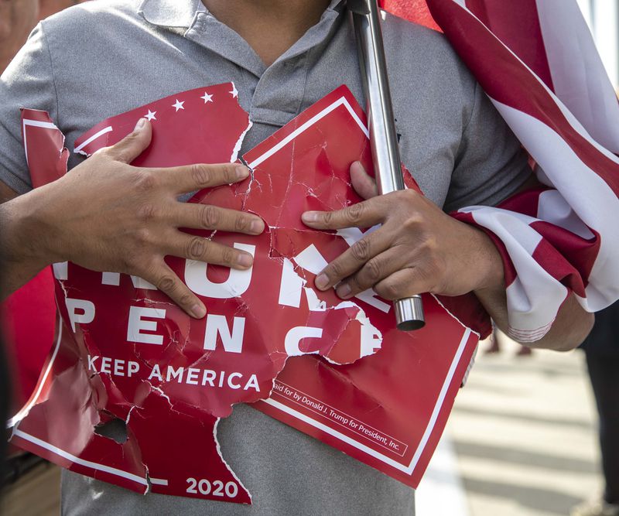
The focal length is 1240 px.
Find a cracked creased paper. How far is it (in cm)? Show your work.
Location: (243, 319)
Edge pixels: (57, 334), (471, 299)
Size in the image = sqrt((471 - 57)^2 + (334 - 299)^2) = 415 px
True size: about 33.0 cm
Distance = focal length * true size / size in the image = 1240 * 33.0 / 415 = 98.6 cm
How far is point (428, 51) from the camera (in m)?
1.064
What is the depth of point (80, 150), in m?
0.990
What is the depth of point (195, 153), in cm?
98.3
